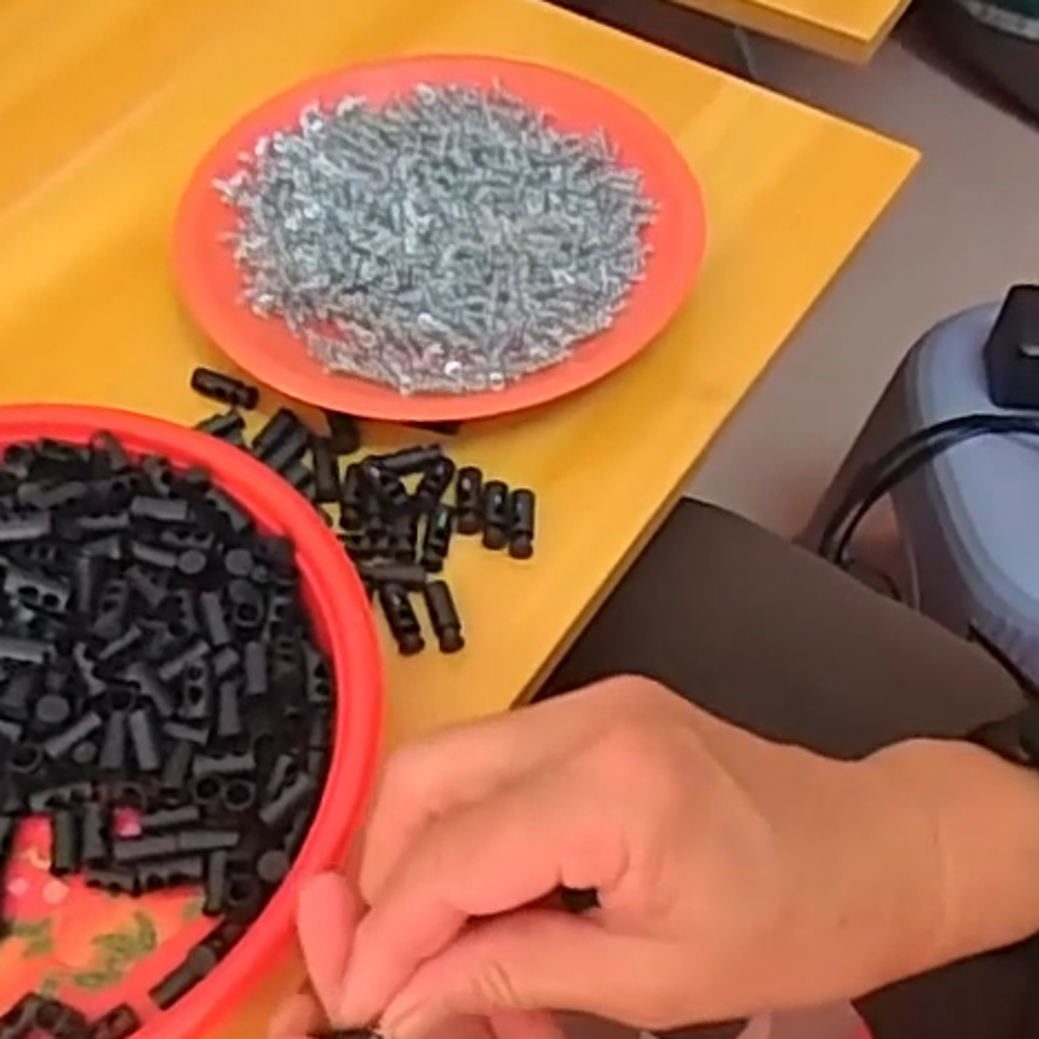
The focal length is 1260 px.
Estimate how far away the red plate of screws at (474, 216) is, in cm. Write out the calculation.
Opposite edges: (176, 239), (705, 239)
Actual size ≈ 20.7 cm
Size in the image = 705 − 176 = 529 px
Distance from the camera = focal length × actual size / size in the image = 1260 × 20.7 / 529 = 49.3 cm
